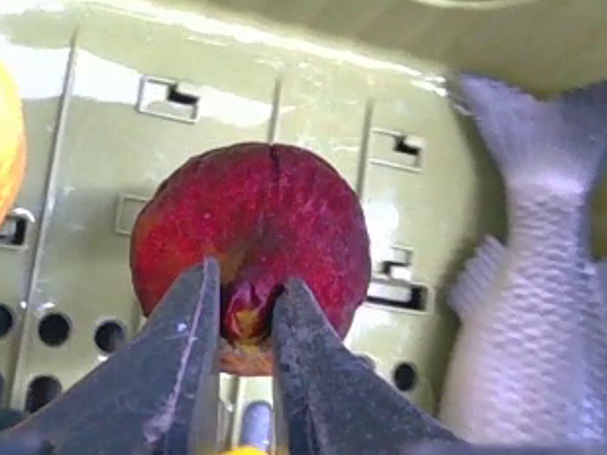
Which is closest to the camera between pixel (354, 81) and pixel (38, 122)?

pixel (38, 122)

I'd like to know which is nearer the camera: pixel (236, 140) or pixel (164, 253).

pixel (164, 253)

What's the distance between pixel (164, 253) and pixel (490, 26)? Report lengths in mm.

137 mm

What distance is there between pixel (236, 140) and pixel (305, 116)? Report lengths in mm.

24 mm

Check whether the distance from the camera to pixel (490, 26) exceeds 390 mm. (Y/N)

N

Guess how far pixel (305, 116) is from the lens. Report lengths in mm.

268 mm

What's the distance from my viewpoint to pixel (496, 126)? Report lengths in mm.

276 mm

